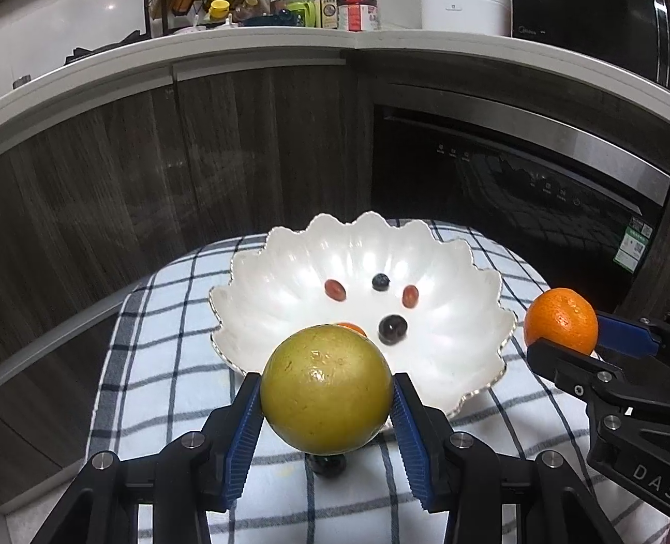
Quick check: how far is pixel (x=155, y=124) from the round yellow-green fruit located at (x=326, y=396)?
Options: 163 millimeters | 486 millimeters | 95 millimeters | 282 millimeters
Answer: 486 millimeters
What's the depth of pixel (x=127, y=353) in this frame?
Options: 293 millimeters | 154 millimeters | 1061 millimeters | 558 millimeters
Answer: 293 millimeters
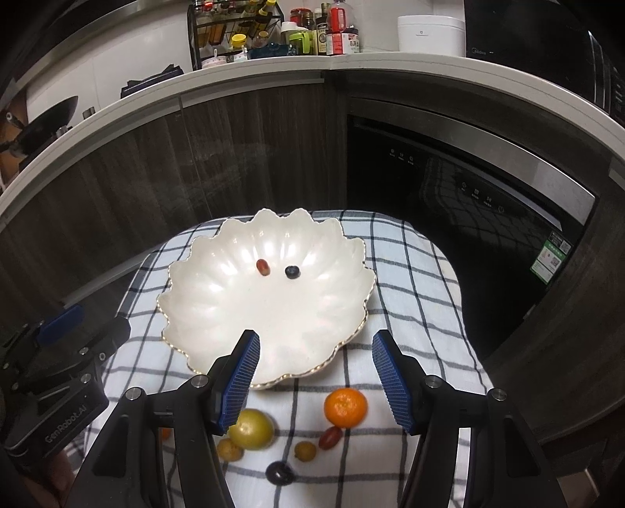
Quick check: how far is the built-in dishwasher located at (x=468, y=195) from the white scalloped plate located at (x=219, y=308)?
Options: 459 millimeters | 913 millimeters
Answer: 459 millimeters
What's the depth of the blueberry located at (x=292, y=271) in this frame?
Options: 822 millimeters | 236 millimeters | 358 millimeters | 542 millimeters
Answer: 358 millimeters
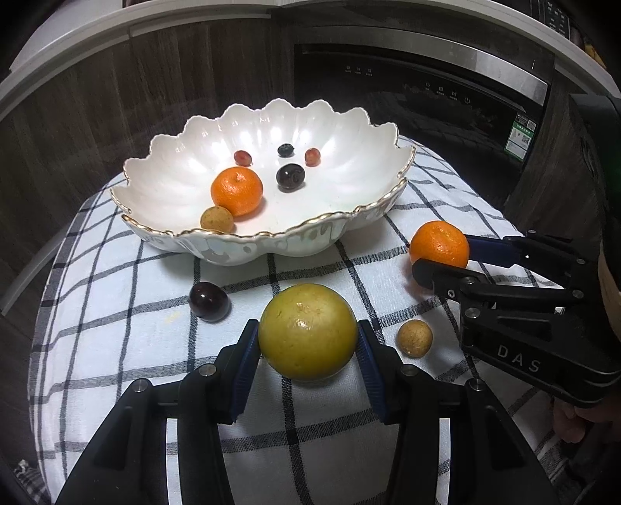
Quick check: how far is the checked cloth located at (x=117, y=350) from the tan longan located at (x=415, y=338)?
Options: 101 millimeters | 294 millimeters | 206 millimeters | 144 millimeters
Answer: 206 millimeters
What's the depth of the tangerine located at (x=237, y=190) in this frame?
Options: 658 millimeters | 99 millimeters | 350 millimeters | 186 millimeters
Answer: 186 millimeters
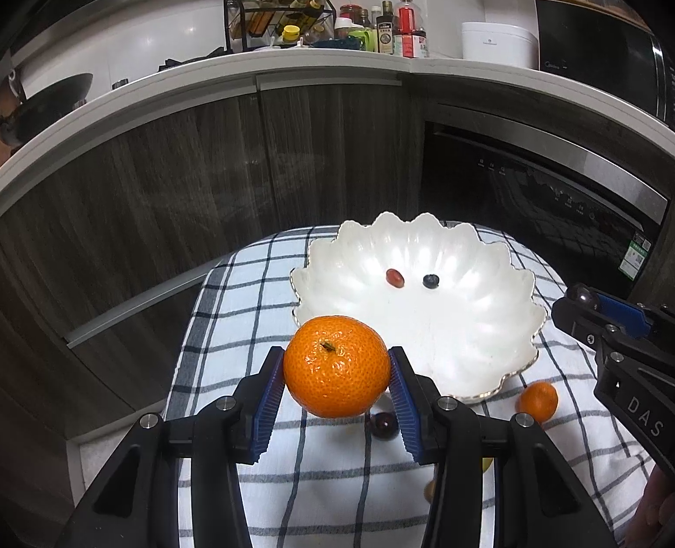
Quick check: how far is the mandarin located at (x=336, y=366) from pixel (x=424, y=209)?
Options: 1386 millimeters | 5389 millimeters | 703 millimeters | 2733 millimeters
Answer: 703 millimeters
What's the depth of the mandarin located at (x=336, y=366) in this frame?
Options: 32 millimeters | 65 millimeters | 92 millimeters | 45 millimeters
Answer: 92 millimeters
